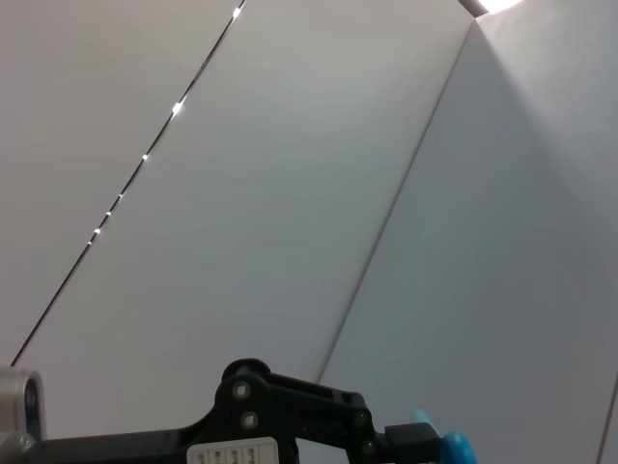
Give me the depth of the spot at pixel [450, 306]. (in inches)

Maybe 28.3 inches.

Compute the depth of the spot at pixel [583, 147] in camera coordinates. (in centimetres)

Roughly 67.3 centimetres from the viewpoint.

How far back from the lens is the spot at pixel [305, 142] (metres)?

It's roughly 0.858 metres from the lens.

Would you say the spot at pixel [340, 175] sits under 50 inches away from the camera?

yes

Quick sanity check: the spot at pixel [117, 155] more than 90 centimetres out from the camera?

no

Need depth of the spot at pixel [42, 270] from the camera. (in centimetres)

Its depth is about 67.2 centimetres.

